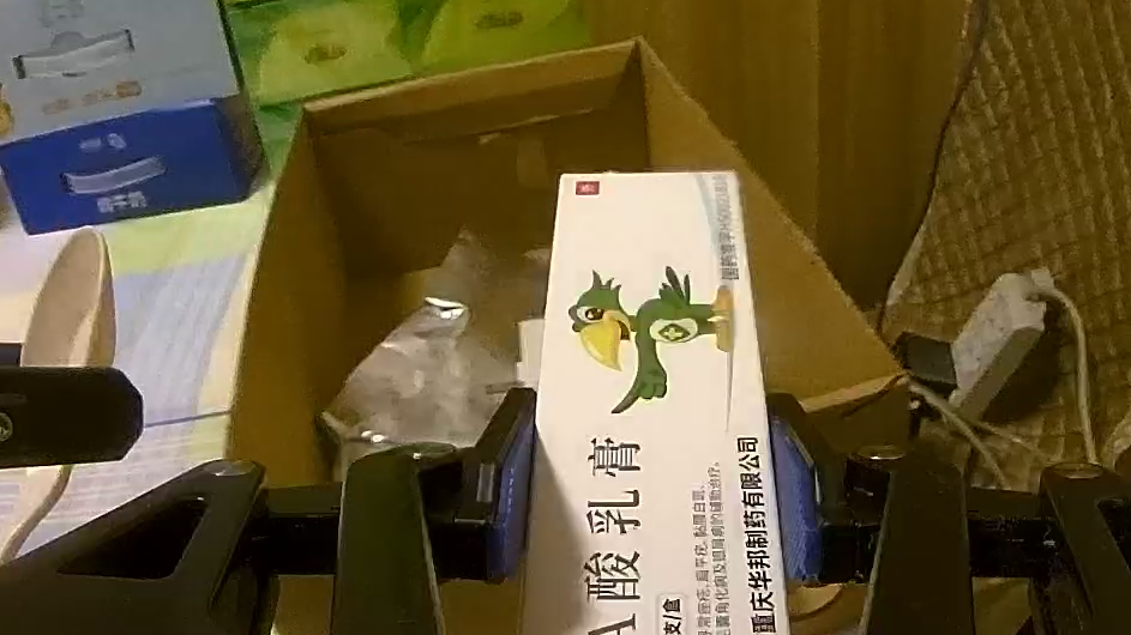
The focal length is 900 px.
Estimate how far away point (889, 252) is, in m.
1.15
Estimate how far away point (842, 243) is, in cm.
112.0
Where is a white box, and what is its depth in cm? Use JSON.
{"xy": [655, 556], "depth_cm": 11.5}
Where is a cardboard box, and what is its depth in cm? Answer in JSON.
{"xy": [76, 48], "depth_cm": 60.3}
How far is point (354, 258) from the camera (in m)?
0.56
